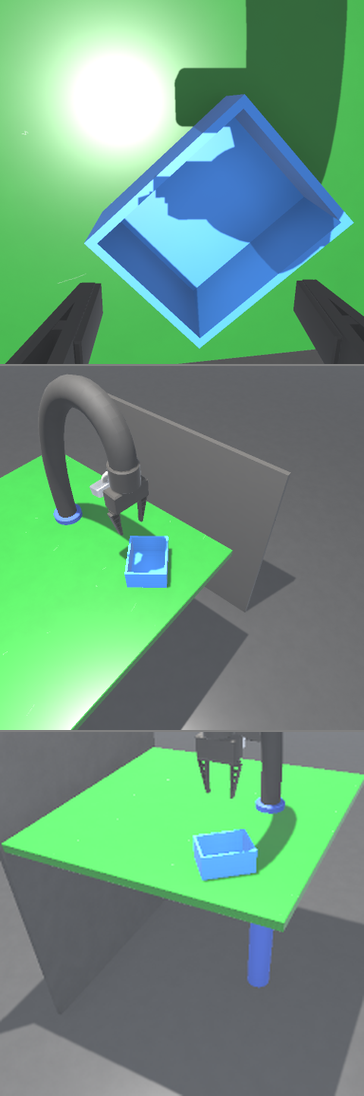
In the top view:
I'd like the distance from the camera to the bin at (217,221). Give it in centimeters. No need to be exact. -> Roughly 28 cm.
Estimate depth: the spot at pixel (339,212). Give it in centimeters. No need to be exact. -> Roughly 22 cm.
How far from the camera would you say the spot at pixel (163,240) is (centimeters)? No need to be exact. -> Roughly 29 cm.
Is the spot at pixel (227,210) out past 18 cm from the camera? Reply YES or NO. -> YES.
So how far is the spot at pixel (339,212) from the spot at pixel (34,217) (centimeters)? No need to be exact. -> Roughly 24 cm.
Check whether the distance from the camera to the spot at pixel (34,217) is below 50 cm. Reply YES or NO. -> YES.
